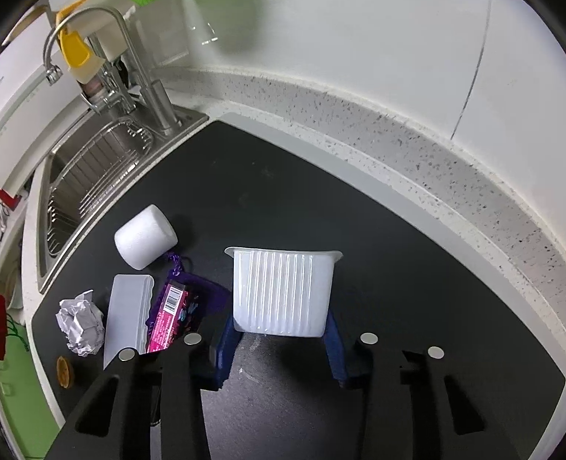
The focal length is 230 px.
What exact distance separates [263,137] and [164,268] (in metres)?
0.187

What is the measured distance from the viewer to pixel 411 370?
0.058 meters

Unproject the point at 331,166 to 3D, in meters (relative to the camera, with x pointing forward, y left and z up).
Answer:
(0.225, -0.050, 0.066)

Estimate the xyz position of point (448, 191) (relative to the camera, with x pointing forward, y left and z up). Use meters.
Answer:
(0.175, -0.160, 0.039)

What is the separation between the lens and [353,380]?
61mm

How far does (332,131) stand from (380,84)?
85mm

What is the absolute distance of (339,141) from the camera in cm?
24.1

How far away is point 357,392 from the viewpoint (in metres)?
0.122

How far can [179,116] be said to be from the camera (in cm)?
31.7

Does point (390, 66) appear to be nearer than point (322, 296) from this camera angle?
No

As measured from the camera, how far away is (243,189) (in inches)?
8.75

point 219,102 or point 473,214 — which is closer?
point 473,214

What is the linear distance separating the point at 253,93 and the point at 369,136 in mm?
175

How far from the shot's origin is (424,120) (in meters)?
0.157

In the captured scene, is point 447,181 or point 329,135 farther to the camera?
point 329,135

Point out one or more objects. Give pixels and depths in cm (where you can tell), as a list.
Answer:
- white foam roll (145, 235): 16.2 cm
- small brown disc (65, 372)
- ribbed white plastic tub (280, 292): 9.1 cm
- flat translucent lid (127, 315): 15.7 cm
- crumpled paper ball (81, 326)
- mat (316, 195): 20.8 cm

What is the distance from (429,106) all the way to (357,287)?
0.167 meters

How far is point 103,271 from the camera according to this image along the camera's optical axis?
0.193m
